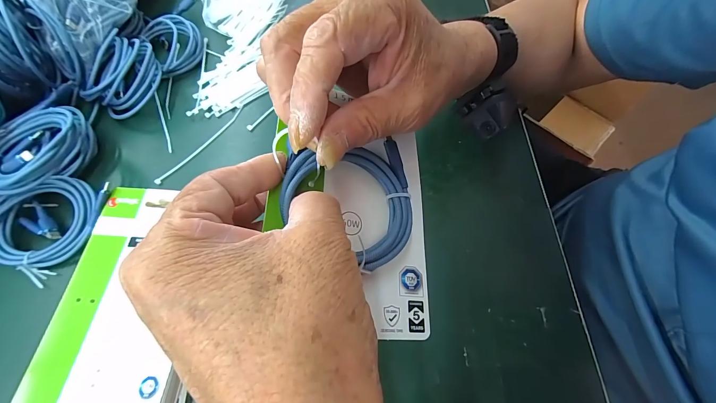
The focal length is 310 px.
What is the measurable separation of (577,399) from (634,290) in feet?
0.302

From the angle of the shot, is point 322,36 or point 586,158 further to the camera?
point 586,158

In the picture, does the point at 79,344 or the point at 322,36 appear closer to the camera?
the point at 322,36

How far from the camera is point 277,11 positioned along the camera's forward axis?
39.4cm

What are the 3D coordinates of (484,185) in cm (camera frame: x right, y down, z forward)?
(11.9, -1.5, 29.0)

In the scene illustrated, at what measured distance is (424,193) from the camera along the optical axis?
28.7 cm

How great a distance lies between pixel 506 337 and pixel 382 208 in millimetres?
144

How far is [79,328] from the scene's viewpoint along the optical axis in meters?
0.225

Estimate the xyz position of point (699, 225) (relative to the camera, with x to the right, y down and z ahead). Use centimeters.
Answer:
(22.4, 1.6, 20.2)

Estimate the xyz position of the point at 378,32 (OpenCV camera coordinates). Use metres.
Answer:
(0.009, -0.075, 0.137)

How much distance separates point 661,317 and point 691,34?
0.208 m

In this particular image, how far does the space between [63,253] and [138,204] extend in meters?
0.076

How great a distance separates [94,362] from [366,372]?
228mm

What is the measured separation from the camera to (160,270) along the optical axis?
0.100m

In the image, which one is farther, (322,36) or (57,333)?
(57,333)

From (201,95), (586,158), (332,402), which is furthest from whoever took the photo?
(586,158)

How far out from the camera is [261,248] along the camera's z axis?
0.114m

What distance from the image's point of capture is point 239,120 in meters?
0.332

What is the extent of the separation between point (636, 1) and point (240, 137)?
36.7 centimetres

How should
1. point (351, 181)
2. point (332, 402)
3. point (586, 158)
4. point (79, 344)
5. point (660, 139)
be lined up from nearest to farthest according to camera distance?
point (332, 402) < point (351, 181) < point (79, 344) < point (586, 158) < point (660, 139)

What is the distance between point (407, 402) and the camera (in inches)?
8.59

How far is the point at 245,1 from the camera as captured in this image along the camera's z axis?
0.402m

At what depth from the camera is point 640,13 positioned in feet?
0.809
